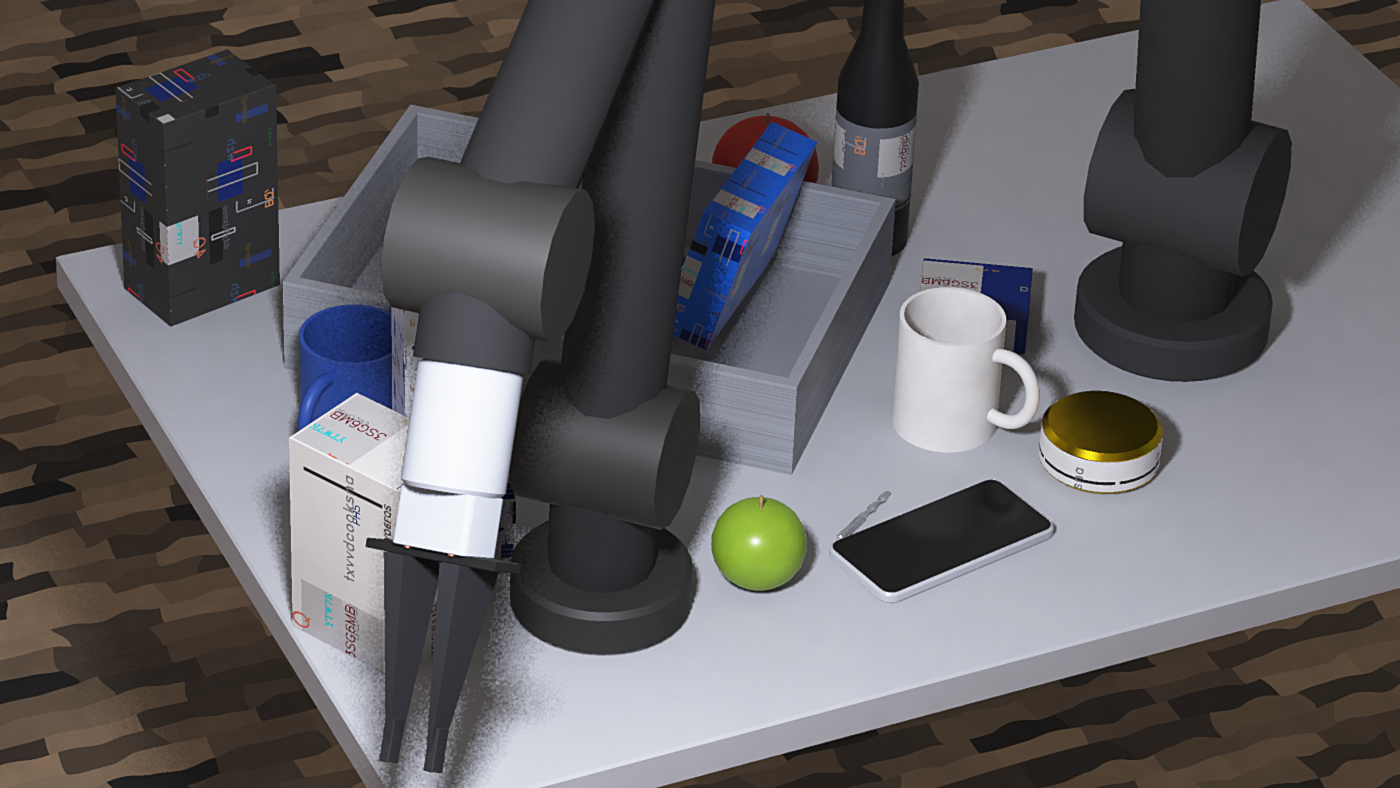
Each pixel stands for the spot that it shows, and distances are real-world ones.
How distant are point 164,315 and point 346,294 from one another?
168 millimetres

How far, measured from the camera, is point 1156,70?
3.122 metres

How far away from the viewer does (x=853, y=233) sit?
330.6 centimetres

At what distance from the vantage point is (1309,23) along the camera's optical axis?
12.065 feet

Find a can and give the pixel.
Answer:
(1100, 442)

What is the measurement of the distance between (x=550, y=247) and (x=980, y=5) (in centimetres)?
243.0

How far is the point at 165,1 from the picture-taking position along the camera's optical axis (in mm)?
4918

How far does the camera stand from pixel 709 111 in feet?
15.640

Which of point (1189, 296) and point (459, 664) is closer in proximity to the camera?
point (459, 664)

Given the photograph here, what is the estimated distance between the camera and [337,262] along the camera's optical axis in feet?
10.666

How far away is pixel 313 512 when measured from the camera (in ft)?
9.500

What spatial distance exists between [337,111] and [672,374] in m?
1.695

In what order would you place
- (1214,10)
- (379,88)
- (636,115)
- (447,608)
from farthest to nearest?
(379,88), (1214,10), (636,115), (447,608)

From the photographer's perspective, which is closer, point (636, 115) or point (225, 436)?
point (636, 115)

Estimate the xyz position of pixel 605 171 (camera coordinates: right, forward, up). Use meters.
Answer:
(-0.060, 2.831, 0.141)

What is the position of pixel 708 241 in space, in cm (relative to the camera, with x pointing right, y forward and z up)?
(0.6, 312.7, 10.7)

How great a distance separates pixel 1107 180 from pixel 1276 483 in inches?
9.79

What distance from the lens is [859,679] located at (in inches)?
115.70
